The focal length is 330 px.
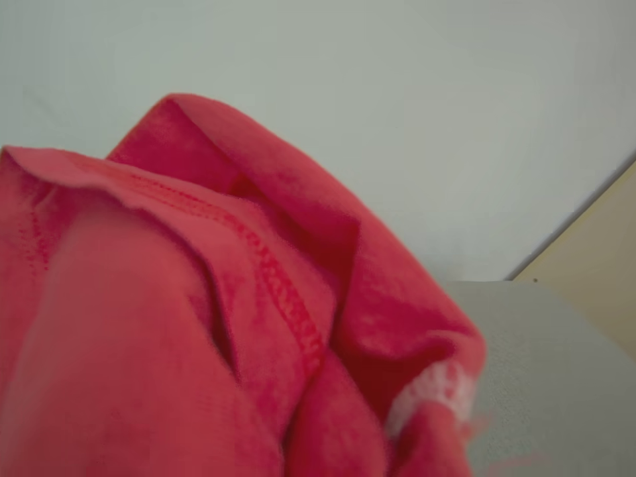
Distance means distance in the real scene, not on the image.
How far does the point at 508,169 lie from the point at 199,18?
612 mm

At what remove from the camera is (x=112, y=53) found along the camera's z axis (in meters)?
0.357

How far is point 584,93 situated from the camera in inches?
24.55

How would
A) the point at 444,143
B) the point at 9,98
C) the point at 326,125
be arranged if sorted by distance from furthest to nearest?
1. the point at 444,143
2. the point at 326,125
3. the point at 9,98

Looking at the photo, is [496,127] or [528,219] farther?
[528,219]

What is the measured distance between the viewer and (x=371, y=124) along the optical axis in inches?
20.86

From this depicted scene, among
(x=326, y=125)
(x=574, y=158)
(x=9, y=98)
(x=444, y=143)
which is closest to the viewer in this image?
(x=9, y=98)

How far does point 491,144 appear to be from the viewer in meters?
0.632

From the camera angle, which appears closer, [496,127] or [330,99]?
[330,99]

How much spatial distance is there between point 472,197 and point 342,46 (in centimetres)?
41.9

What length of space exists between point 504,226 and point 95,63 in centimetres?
84.7

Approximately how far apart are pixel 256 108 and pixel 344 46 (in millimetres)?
140

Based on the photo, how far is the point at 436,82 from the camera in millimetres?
521

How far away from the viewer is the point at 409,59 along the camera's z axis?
0.486 metres

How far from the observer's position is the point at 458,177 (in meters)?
0.659

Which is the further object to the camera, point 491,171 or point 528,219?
point 528,219

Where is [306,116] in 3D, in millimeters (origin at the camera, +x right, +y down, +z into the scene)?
(-19, -178, 488)

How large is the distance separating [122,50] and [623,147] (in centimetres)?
96.3

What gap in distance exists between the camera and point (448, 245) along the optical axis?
78.7cm

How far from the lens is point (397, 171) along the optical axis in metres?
0.604

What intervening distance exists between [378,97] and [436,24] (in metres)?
0.112

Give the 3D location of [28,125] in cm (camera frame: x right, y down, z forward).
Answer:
(-36.3, -14.5, 36.3)

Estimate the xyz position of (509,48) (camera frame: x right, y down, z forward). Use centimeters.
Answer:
(28.1, -28.1, 52.2)
